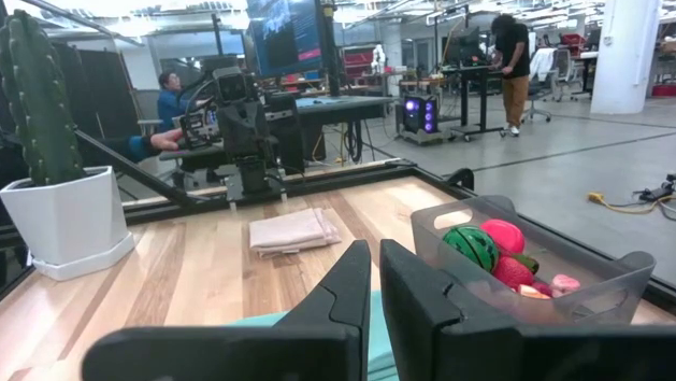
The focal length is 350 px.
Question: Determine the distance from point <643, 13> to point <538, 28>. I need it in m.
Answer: About 1.096 metres.

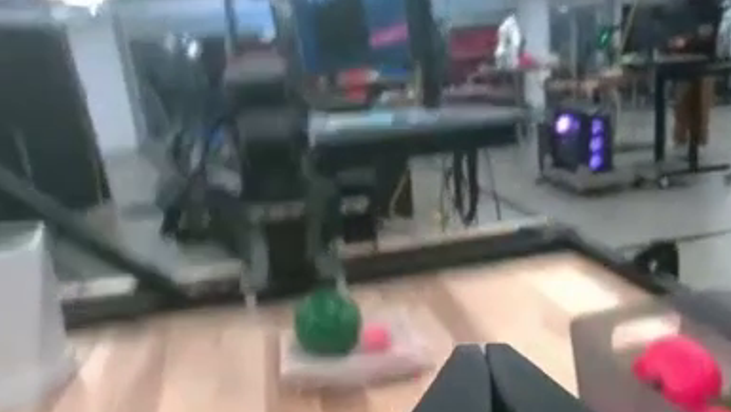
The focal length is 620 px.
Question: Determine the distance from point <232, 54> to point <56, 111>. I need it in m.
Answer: About 3.893 metres.

